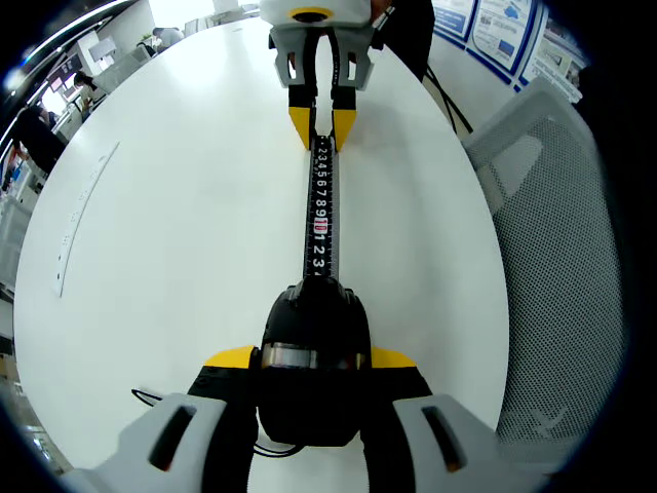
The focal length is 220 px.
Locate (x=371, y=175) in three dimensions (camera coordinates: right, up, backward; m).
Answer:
(0.050, 0.073, -0.196)

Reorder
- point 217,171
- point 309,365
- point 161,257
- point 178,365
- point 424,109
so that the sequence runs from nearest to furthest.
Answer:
point 309,365, point 178,365, point 161,257, point 217,171, point 424,109

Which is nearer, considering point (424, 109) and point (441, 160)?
point (441, 160)

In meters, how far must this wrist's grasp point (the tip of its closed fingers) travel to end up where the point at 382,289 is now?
0.068

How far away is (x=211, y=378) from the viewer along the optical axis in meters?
0.072

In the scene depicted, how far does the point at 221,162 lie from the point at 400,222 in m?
0.189

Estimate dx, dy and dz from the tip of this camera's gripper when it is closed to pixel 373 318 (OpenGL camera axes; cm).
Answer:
(3.6, 0.9, -3.5)

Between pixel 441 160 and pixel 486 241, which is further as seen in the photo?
pixel 441 160

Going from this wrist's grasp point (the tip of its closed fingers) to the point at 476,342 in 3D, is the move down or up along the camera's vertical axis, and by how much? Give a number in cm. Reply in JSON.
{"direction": "down", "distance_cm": 2.3}

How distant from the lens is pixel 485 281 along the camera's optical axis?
0.529 ft

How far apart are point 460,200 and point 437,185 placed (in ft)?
0.100

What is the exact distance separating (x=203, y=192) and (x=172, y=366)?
0.530 ft

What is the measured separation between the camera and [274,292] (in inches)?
6.11

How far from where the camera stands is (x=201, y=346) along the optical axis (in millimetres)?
137

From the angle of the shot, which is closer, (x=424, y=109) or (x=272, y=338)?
(x=272, y=338)

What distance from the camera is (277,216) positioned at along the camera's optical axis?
0.582 feet

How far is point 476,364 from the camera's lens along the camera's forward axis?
135 mm

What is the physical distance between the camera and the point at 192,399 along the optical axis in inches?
2.08

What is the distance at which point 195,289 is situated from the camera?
15.3 cm

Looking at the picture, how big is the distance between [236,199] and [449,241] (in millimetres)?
198

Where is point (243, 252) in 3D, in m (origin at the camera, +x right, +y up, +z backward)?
(-0.060, -0.001, -0.165)

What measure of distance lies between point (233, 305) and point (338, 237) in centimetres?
9.6

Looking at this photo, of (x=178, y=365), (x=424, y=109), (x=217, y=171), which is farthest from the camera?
(x=424, y=109)

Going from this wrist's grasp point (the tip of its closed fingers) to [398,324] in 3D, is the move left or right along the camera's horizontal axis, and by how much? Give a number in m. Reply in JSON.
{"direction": "right", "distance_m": 0.057}

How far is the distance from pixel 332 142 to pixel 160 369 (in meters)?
0.263

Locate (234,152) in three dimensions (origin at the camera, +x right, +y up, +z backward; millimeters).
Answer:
(-91, 106, -205)

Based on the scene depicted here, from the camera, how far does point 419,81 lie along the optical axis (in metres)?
0.296
